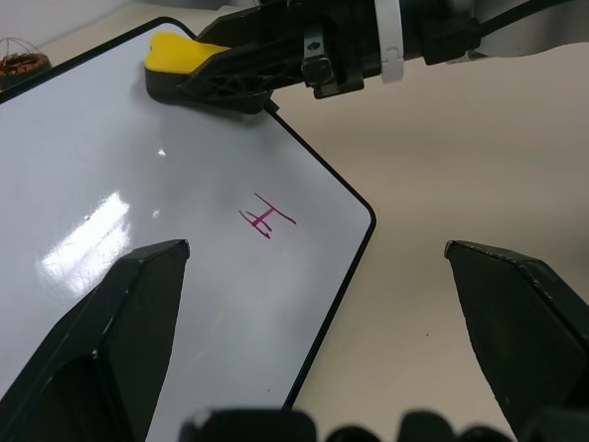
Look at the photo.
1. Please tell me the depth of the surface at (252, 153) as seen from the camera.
0.248 metres
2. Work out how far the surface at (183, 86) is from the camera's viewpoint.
0.212 metres
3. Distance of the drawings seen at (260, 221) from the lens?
0.231 metres
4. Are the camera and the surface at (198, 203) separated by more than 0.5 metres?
No
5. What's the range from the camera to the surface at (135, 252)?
0.086 metres
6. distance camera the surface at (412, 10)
0.171 metres
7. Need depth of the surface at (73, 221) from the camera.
0.174 metres
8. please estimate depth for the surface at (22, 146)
0.176 metres
